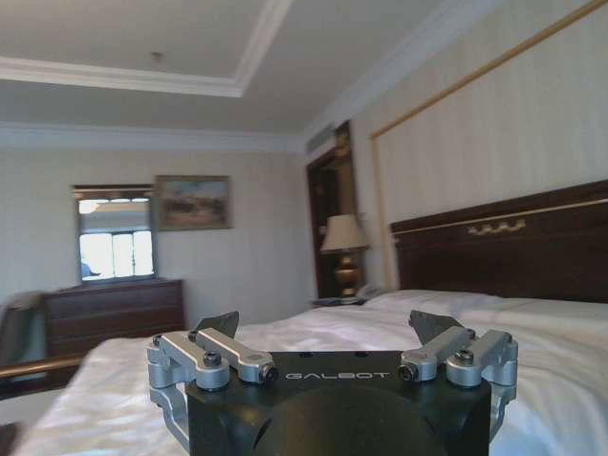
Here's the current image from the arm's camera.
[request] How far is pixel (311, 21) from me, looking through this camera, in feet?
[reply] Approx. 8.2 ft
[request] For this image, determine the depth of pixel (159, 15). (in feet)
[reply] Approx. 8.1 ft
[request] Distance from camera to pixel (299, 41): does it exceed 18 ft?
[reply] No
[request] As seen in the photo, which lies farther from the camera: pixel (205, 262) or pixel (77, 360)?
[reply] Pixel (205, 262)
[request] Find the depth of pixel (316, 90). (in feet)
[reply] Approx. 11.6 ft
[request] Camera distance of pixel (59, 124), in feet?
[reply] Approx. 11.9 ft
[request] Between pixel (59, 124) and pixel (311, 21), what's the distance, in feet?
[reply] Approx. 8.8 ft
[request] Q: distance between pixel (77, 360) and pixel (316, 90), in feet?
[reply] Approx. 9.4 ft
